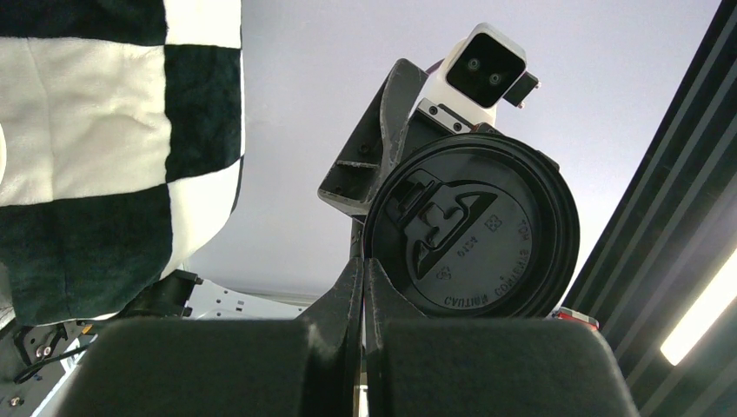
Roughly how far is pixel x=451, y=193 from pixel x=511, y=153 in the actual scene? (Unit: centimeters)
About 2.9 centimeters
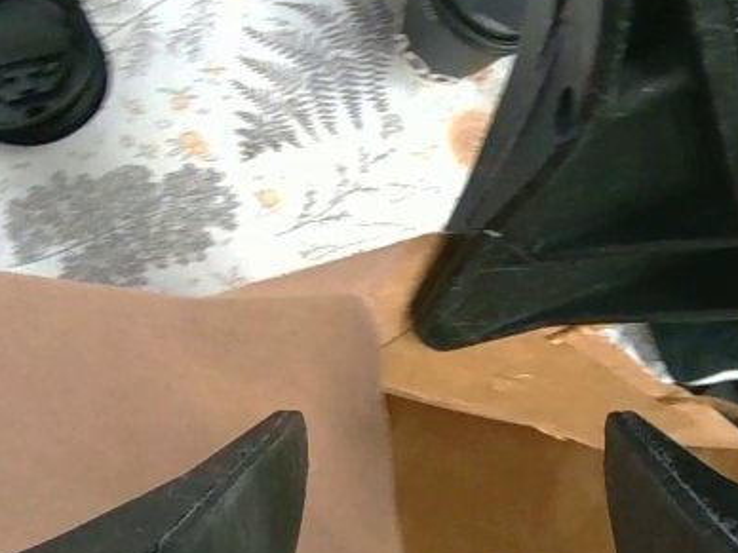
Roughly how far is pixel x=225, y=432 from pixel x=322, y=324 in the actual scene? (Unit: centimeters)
About 3.0 centimeters
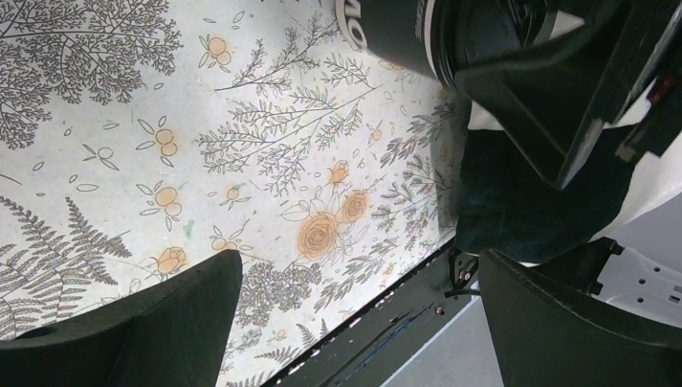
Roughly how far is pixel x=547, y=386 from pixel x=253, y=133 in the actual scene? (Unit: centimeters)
About 23.3 centimeters
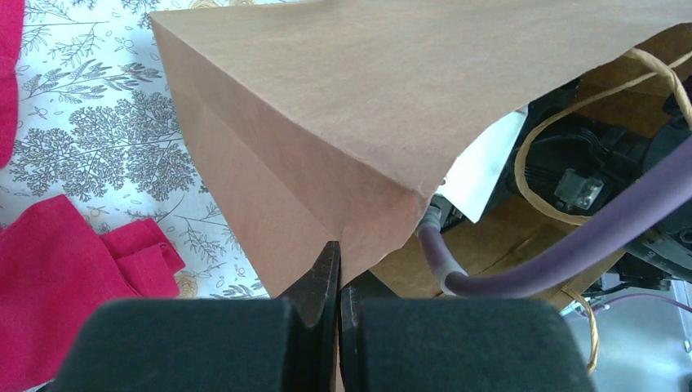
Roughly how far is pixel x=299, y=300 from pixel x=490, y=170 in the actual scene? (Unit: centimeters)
About 10.2 centimeters
